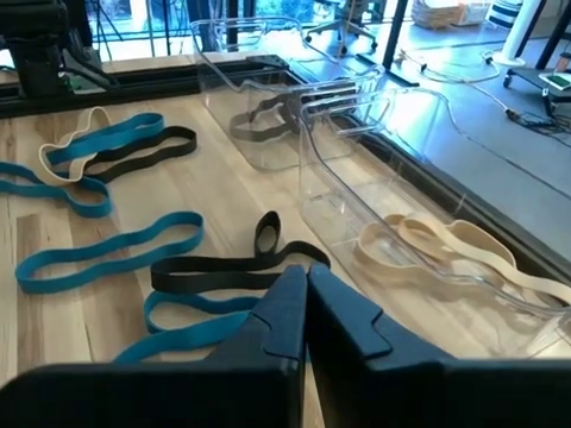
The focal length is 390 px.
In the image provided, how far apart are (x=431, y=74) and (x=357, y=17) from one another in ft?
3.100

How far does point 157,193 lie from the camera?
1.318ft

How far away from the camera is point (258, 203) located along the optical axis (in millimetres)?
404

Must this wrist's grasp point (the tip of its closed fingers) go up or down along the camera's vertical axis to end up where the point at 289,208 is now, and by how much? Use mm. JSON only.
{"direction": "up", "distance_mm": 24}

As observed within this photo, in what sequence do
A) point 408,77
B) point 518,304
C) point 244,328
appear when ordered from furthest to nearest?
point 408,77, point 518,304, point 244,328

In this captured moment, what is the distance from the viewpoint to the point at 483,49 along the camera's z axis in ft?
13.258

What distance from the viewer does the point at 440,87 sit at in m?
3.152

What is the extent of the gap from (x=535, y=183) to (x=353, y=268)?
2.219 meters

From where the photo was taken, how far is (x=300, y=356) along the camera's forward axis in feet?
0.198

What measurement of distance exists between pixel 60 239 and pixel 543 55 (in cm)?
405.3

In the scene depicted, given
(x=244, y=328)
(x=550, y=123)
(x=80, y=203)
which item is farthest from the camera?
(x=550, y=123)

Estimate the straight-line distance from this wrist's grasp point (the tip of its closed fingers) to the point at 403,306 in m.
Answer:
0.234

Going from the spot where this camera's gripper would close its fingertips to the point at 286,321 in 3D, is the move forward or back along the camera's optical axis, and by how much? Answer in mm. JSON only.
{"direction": "back", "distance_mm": 39}

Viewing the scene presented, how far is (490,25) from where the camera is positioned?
487.4 cm

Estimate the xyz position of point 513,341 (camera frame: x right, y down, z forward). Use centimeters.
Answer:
(17.5, 9.9, 30.1)

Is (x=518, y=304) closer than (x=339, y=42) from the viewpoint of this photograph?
Yes

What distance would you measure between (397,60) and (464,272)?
3.655 metres

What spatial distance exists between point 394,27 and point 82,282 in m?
3.467

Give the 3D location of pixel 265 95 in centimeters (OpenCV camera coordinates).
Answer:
(-2.1, -12.2, 39.8)

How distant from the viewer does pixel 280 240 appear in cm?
36.1

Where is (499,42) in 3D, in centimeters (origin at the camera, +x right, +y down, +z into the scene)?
(233.8, -188.7, 428.5)

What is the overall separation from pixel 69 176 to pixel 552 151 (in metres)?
2.823

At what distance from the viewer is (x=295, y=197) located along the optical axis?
1.375 ft

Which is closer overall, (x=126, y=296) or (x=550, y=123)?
(x=126, y=296)

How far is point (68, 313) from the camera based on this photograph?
0.924 feet

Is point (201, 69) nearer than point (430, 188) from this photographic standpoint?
No

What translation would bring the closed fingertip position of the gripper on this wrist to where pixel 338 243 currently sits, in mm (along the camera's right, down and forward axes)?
(43, 9, 259)
